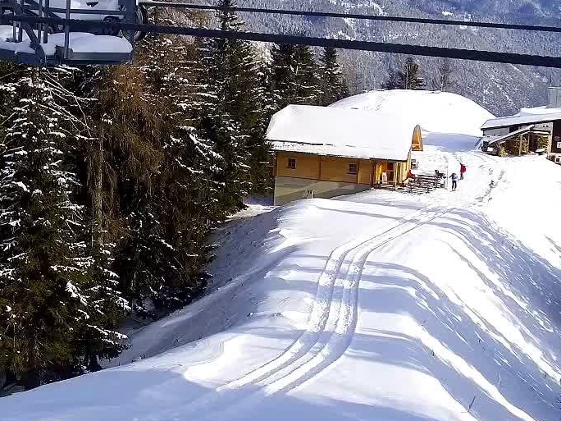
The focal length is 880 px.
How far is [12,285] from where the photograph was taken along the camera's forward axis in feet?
86.7

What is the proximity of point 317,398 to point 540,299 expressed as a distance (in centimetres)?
2547

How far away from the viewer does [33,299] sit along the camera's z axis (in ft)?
88.4

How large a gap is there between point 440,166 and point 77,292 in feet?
134

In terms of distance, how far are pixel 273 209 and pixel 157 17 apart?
18.6m

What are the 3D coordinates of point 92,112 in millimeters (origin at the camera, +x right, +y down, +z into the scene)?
(-6808, -3534, 31265)

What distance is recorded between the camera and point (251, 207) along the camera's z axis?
51.2 metres

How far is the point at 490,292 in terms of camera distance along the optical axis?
119 feet

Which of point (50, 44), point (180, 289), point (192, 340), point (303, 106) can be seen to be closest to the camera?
point (50, 44)

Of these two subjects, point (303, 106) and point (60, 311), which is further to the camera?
point (303, 106)

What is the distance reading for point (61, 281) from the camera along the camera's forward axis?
27.6 metres

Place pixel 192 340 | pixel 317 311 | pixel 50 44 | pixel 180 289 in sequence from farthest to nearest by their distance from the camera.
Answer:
pixel 180 289, pixel 192 340, pixel 317 311, pixel 50 44

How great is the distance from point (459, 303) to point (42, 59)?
2438cm

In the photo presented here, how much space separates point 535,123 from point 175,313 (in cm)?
4994

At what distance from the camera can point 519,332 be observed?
112ft

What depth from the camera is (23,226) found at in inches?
1066

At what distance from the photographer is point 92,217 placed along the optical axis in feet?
103

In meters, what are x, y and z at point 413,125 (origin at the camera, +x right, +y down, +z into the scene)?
(8.10, -5.22, 54.50)

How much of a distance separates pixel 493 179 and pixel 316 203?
1872 centimetres

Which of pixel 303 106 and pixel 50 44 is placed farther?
pixel 303 106

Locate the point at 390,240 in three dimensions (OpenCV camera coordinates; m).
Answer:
(4.46, 1.23, 36.37)

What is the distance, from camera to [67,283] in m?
27.3
